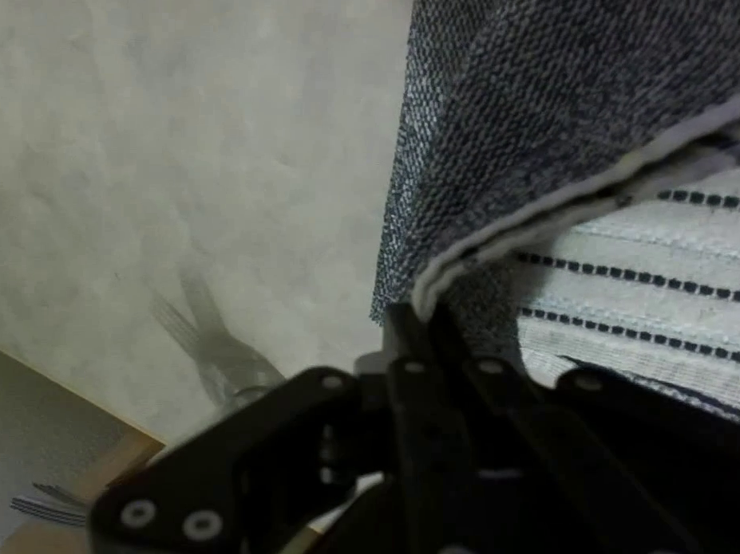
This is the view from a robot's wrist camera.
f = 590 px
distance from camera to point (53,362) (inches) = 23
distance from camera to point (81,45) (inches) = 17
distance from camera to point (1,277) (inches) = 23
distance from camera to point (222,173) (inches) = 16
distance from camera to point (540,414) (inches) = 4
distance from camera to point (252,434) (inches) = 4
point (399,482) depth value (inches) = 4
